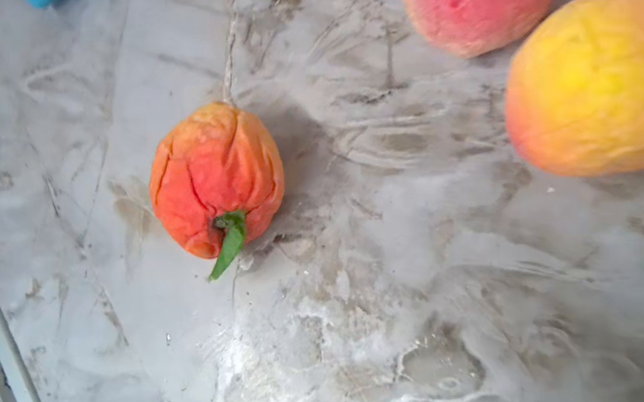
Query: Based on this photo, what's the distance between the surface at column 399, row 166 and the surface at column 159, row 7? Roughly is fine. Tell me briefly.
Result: Just about 8 in.
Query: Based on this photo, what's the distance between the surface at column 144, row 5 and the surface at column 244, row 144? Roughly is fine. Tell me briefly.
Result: Just about 7 in.
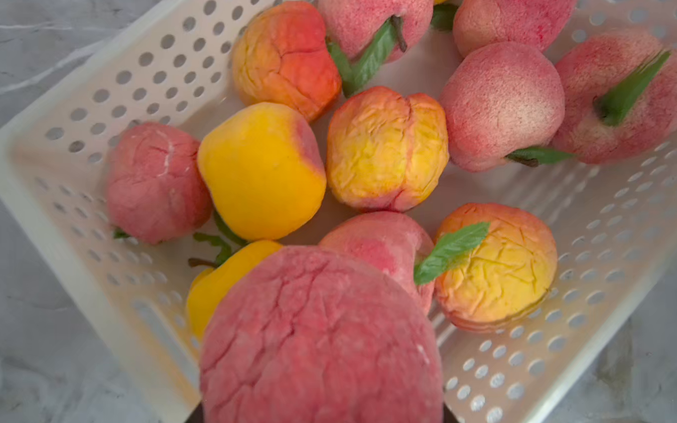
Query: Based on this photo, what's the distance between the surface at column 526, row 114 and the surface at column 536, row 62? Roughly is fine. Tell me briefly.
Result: Just about 1 in.
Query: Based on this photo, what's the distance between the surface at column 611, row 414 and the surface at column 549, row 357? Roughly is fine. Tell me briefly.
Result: Just about 4 in.
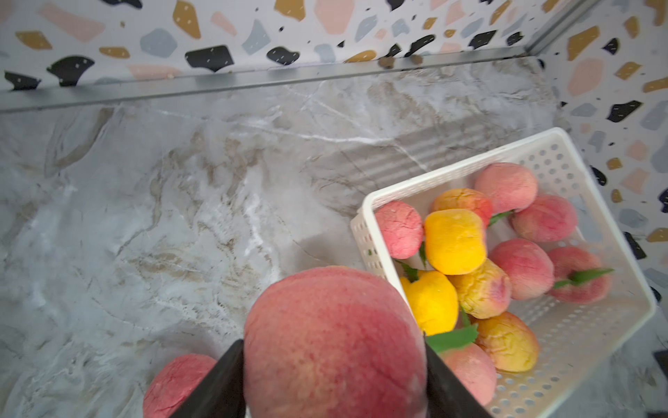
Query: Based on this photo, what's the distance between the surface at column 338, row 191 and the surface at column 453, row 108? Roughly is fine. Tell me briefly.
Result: Just about 10 in.
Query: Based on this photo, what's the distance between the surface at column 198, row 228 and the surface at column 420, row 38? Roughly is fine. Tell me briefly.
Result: Just about 18 in.
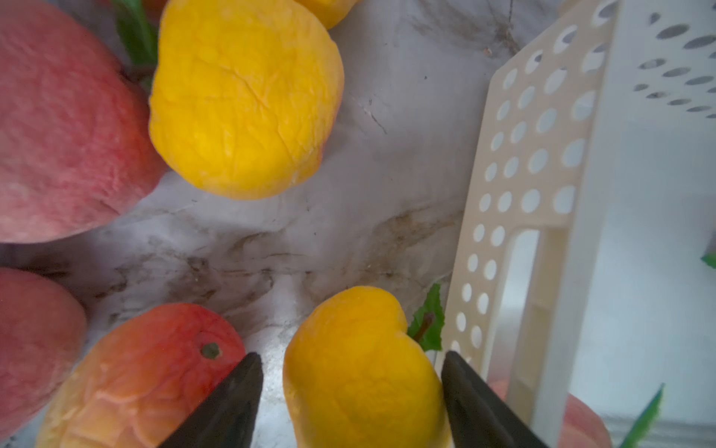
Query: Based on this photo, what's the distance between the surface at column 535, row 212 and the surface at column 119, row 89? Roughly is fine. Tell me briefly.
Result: Just about 6 in.
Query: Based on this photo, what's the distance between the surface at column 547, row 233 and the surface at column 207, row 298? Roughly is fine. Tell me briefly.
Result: Just about 6 in.
